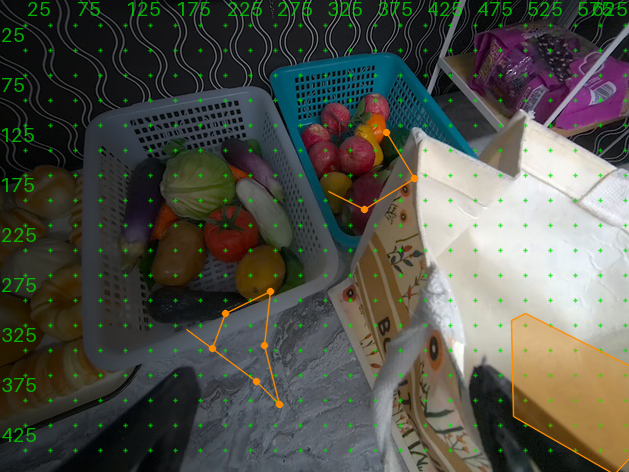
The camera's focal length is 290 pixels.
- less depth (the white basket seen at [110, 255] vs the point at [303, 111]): the white basket seen at [110, 255]
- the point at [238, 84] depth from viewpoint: 19.9 inches
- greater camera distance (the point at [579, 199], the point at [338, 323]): the point at [338, 323]
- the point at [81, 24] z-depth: 14.8 inches
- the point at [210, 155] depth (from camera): 16.5 inches
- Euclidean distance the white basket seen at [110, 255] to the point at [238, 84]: 12.9 inches
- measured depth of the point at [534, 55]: 13.3 inches
